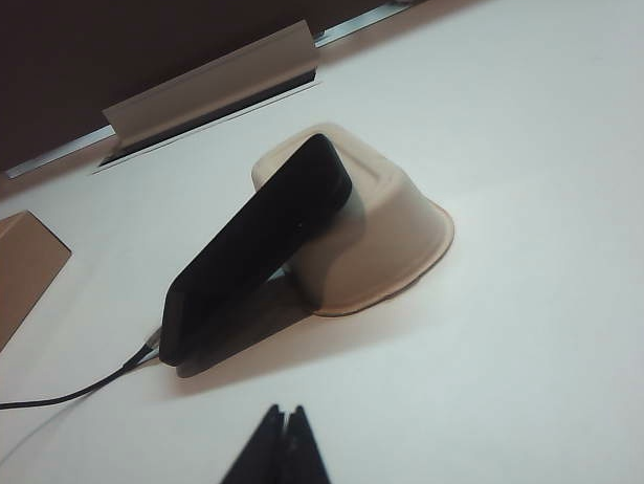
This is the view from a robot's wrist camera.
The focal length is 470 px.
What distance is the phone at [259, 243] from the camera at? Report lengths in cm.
28.5 cm
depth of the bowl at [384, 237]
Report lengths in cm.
28.0 cm
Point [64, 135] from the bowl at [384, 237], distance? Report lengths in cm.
80.0 cm
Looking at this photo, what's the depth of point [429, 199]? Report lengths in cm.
34.0 cm
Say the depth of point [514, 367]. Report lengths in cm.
21.9 cm
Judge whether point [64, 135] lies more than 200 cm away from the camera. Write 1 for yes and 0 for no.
0
